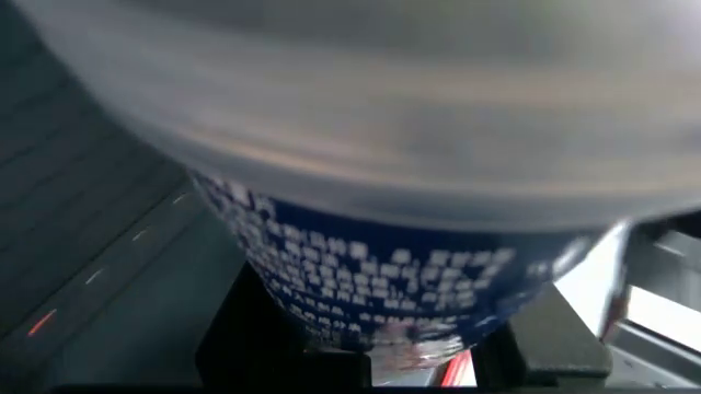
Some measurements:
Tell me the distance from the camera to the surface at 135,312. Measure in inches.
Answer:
About 12.8 in from the camera.
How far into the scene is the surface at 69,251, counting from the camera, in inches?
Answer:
The depth is 11.1 in.
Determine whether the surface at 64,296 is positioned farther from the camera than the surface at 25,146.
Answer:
yes
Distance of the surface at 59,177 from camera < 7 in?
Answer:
no
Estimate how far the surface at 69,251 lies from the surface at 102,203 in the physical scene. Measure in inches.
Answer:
About 1.7 in apart.
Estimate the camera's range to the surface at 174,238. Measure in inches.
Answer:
Roughly 14.6 in from the viewpoint.
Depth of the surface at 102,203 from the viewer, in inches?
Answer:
Roughly 11.5 in from the viewpoint.
